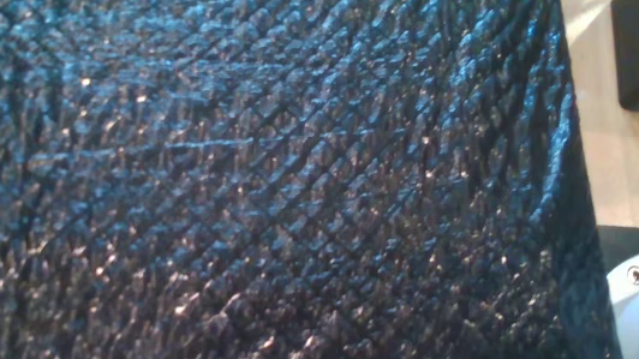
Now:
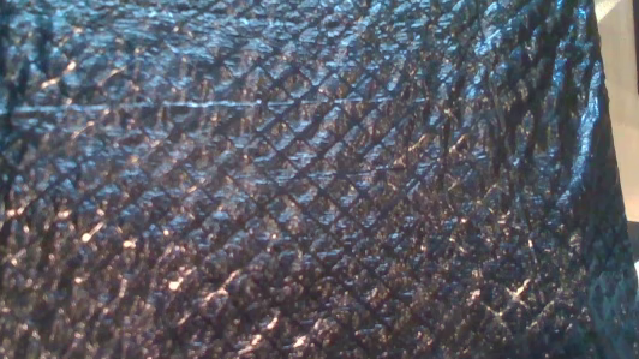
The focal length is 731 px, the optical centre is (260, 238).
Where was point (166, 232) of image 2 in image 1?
[170, 263]
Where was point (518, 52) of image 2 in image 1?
[491, 80]
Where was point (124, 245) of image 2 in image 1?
[133, 276]
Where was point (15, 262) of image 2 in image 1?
[36, 296]
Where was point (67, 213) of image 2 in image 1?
[82, 249]
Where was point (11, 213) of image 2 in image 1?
[31, 251]
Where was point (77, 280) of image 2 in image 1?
[92, 310]
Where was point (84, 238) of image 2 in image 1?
[97, 271]
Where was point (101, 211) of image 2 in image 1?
[111, 247]
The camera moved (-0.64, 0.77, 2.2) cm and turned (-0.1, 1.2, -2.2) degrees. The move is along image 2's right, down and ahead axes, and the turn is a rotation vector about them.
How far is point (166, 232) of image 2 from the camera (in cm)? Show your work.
In image 1: (170, 263)
Lens distortion: small
Without the rotation = (170, 263) rotated by (0.1, -1.2, 2.2) degrees = (154, 258)
Disparity in y = 258 - 232 = 26 px
Pixels from centre = 258 - 238 = 20 px
Depth = (focal length · move down - pixels from centre · move ahead) / disparity = (731 · 0.77 - 20 · 2.2) / 26 = (562.87 - 44) / 26 = 518.87 / 26 = 20.0 cm
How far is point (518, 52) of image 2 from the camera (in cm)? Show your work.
In image 1: (491, 80)
Lens distortion: small
Without the rotation = (491, 80) rotated by (0.1, -1.2, 2.2) degrees = (480, 88)
Disparity in x = 480 - 518 = -38 px
Pixels from centre = 480 - 260 = 220 px
Depth = (focal length · move right - pixels from centre · move ahead) / disparity = (731 · (-0.64) - 220 · 2.2) / (-38) = (-467.84 - 484) / (-38) = -951.84 / (-38) = 25.0 cm
